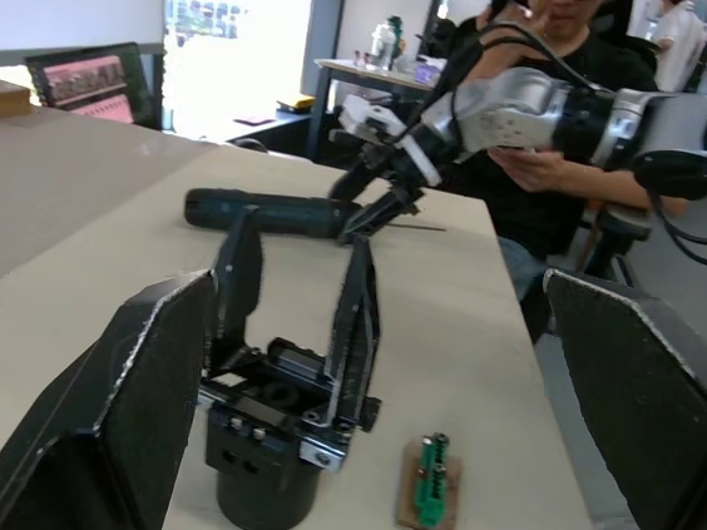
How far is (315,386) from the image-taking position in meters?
0.220

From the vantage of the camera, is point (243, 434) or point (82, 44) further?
point (82, 44)

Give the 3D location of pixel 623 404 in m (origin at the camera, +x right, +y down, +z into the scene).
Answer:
(0.041, 0.021, 0.077)

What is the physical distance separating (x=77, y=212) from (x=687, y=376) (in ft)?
1.593

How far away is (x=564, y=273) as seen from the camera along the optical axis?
9.8cm

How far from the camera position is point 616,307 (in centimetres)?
8.0

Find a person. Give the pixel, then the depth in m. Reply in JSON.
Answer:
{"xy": [539, 174], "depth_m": 0.932}

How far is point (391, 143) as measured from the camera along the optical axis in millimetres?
467

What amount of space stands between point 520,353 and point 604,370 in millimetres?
313

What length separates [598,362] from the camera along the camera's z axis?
3.33 inches

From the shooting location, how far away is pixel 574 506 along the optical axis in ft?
0.852

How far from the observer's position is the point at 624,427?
7.7 cm

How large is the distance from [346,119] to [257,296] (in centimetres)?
32.5

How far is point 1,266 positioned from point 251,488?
0.275m

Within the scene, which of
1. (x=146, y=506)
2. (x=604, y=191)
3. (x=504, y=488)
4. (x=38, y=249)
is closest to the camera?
(x=146, y=506)

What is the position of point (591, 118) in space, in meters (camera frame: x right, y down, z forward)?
(0.190, -0.118, 0.397)

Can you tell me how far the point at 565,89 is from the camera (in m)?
0.410
